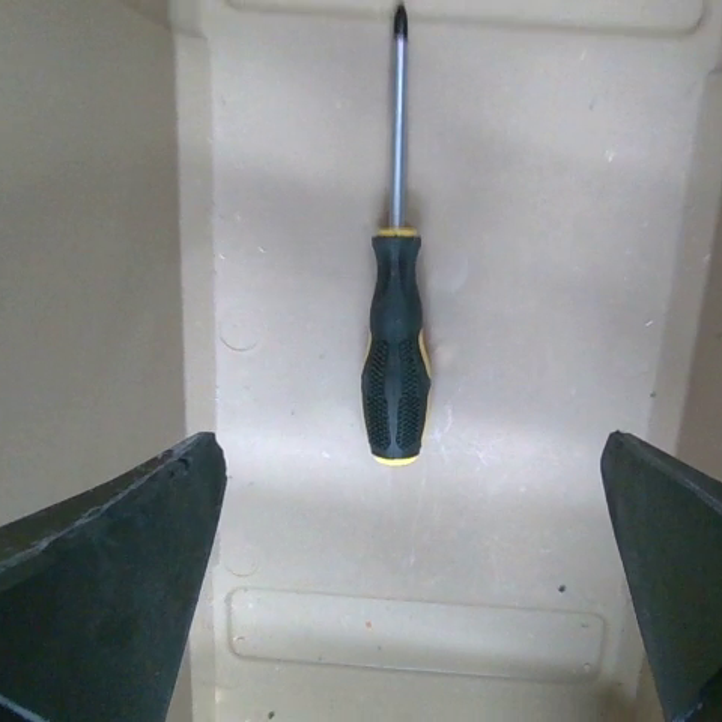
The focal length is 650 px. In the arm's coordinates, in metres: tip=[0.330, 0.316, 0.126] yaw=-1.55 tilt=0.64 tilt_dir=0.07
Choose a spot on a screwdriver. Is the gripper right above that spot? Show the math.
Screwdriver: pixel (394, 375)
Where the gripper would land: (426, 359)
Gap right in the picture ≈ -0.011 m
Gap up in the picture ≈ -0.005 m
Picture right, in the arm's axes = (cos(yaw), sin(yaw)) = (cos(-1.55), sin(-1.55)) = (0.021, -1.000)
Picture up, in the arm's axes = (-sin(yaw), cos(yaw)) = (1.000, 0.021)
Move = gap right * picture right + gap up * picture up = -0.011 * (0.021, -1.000) + (-0.005) * (1.000, 0.021) = (-0.005, 0.011) m
New position = tip + move = (0.330, 0.316) + (-0.005, 0.011) = (0.325, 0.327) m
Length of the move = sqrt((-0.005)^2 + 0.011^2) = 0.012 m
Lined up (within 0.02 m)? 0.012 < 0.02, so yes
